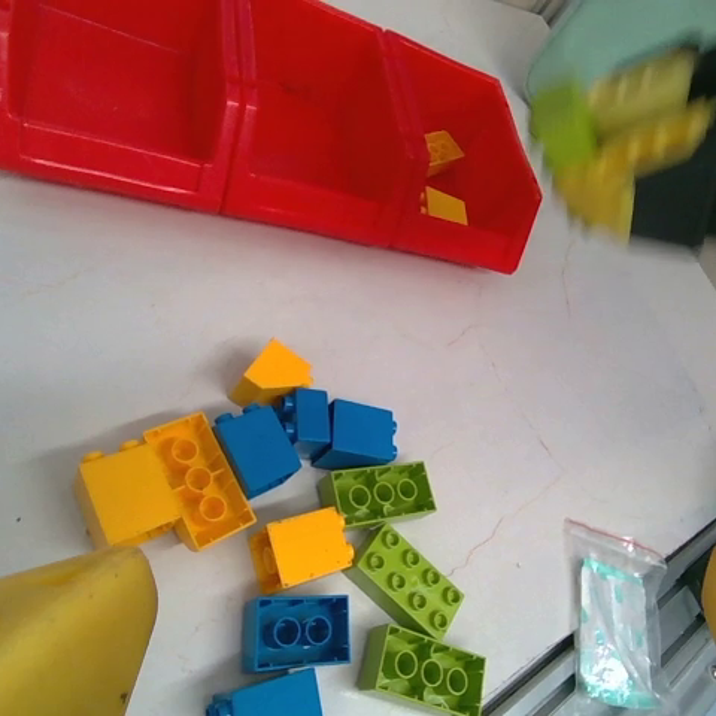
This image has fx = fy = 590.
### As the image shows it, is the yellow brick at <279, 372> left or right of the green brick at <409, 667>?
left

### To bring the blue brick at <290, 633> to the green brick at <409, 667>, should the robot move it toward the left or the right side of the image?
right

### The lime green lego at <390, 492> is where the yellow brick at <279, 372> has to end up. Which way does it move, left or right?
right

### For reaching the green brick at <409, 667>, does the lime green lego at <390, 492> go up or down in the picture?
down

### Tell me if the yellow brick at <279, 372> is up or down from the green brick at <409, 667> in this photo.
up

